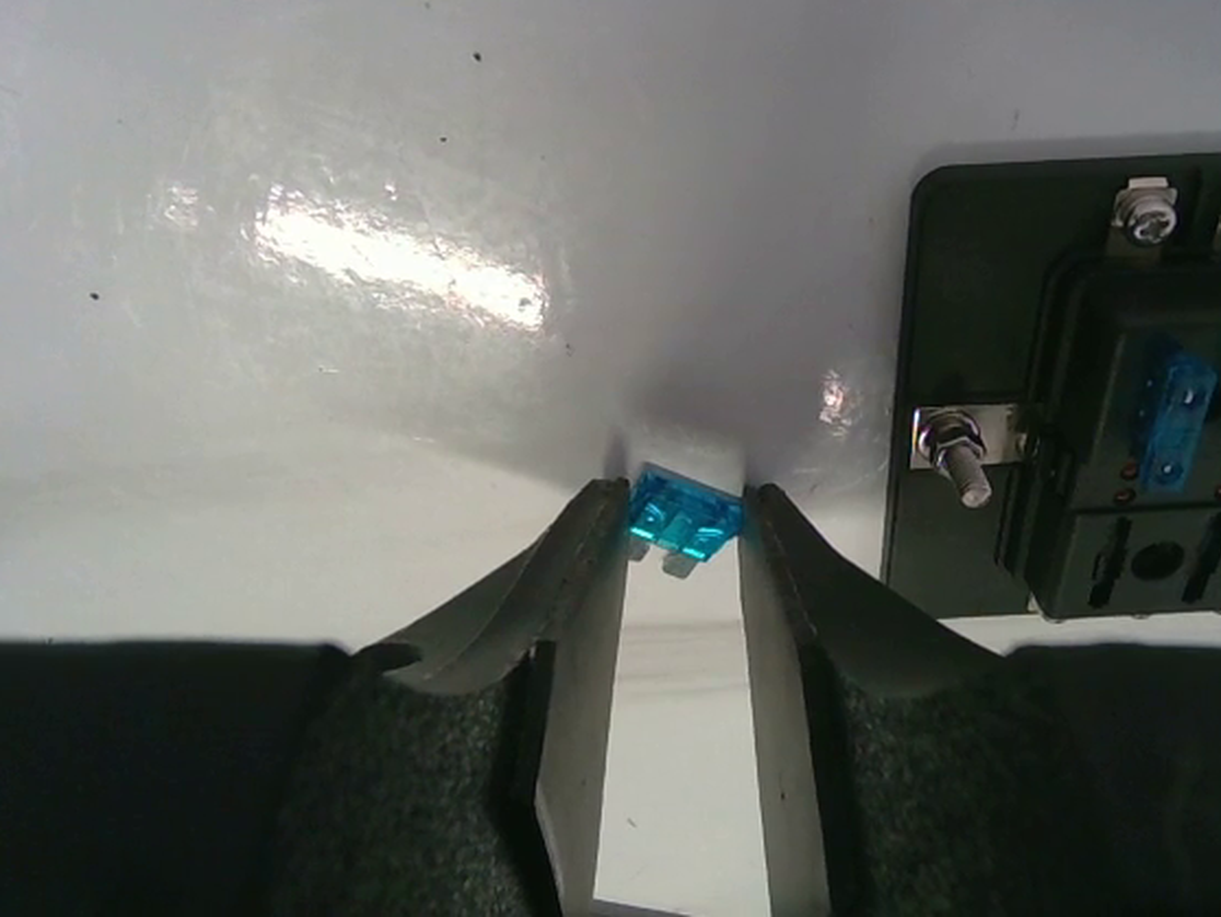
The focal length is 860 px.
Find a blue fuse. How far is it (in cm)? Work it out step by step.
Pixel: (685, 517)
Opposite edges: (671, 549), (697, 484)
Apparent size = sqrt((697 - 671)^2 + (549 - 484)^2) = 70 px
True size: about 1.3 cm
Distance from the camera = focal length * true size / apparent size = 860 * 1.3 / 70 = 16.0 cm
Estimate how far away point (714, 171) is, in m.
0.118
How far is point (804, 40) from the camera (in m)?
0.109
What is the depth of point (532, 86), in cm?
11.2
